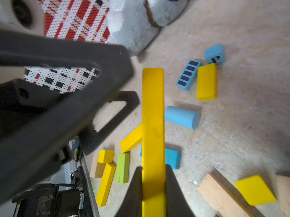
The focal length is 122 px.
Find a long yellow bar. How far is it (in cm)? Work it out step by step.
Pixel: (153, 116)
Opposite edges: (142, 142), (164, 142)
Size in pixels = 164 − 142 = 22 px
Physical size ≈ 1.4 cm
Distance = focal length × physical size ÷ size in pixels = 122 × 1.4 ÷ 22 = 7.8 cm
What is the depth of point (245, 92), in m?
0.19
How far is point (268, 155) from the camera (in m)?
0.15
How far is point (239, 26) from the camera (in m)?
0.22
